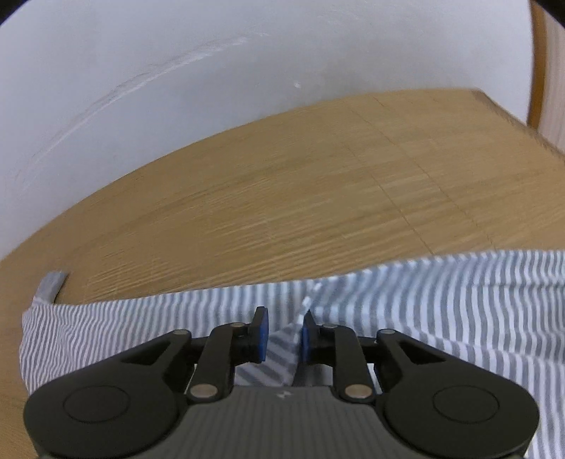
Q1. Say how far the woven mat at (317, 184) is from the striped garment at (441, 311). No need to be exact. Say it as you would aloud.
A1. seventeen centimetres

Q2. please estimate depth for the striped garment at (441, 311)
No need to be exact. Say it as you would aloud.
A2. sixteen centimetres

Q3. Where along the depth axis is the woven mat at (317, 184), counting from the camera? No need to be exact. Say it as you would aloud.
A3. twenty-seven centimetres

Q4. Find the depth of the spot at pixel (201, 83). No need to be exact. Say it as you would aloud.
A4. thirty-six centimetres

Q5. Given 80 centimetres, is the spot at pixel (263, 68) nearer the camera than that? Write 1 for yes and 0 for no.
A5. 1

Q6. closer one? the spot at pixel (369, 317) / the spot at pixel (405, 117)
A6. the spot at pixel (369, 317)

